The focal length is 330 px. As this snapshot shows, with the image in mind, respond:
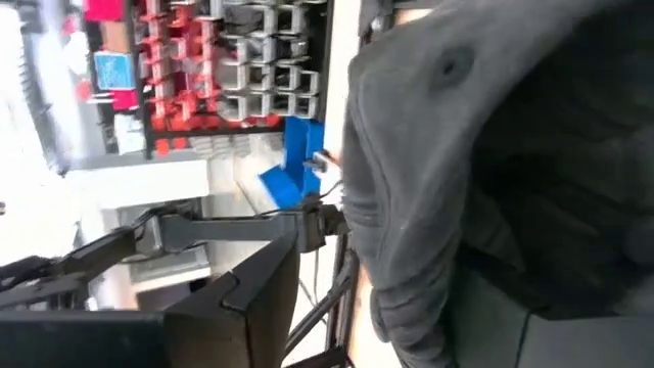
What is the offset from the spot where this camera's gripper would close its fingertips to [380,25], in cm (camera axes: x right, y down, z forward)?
(6.8, -26.0, 38.1)

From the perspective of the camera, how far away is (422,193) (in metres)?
0.07

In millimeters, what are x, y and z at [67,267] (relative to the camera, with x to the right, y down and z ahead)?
(-330, 103, 412)

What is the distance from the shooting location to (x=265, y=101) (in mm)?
2123

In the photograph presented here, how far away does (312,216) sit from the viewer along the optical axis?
57.5cm

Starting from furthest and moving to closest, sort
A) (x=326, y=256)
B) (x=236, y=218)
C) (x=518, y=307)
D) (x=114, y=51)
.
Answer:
(x=114, y=51) → (x=326, y=256) → (x=236, y=218) → (x=518, y=307)

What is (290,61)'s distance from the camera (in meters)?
2.08

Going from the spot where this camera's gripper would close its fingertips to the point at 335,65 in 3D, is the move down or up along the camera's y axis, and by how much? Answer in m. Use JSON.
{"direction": "up", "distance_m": 0.255}

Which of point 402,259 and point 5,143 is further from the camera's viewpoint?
point 5,143

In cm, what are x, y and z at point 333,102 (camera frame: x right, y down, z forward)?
(1.0, -17.0, 66.8)

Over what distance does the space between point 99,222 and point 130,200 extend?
50.9cm

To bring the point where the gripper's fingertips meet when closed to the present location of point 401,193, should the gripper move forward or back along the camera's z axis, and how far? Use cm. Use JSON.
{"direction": "back", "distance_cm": 4.0}

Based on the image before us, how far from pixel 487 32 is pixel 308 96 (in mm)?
2215

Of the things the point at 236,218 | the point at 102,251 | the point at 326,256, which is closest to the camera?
the point at 102,251

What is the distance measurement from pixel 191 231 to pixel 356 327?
40.9 centimetres

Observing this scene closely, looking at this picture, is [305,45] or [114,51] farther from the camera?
[305,45]

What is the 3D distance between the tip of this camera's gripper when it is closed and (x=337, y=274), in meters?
0.62

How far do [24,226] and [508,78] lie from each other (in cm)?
533.8

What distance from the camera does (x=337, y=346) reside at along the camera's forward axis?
78.7 cm

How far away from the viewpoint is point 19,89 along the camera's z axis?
12.360 feet

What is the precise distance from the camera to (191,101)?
1.99m

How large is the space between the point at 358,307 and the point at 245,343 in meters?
0.69

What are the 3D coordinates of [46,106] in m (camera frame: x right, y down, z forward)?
(-3.531, -0.996, 4.068)

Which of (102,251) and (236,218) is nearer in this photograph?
(102,251)

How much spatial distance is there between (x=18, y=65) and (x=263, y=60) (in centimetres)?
363.2

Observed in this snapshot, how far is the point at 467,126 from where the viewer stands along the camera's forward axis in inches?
2.63

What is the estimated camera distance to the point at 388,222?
2.80 inches
